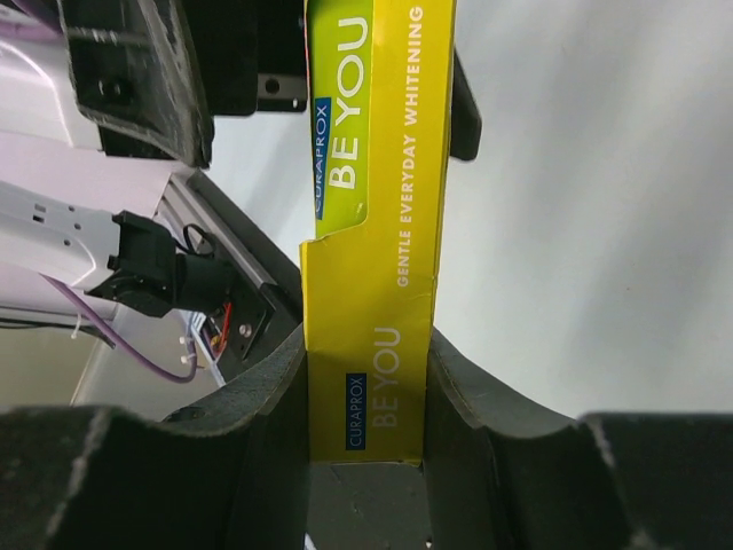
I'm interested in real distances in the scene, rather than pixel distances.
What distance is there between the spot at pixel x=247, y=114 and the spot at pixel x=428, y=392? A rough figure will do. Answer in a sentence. I get 13 cm.
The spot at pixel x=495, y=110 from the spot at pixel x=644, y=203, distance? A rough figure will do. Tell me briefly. 13 cm
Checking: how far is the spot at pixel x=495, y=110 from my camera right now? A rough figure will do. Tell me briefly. Maybe 33 cm.
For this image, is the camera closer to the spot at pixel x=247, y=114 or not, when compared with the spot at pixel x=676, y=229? yes
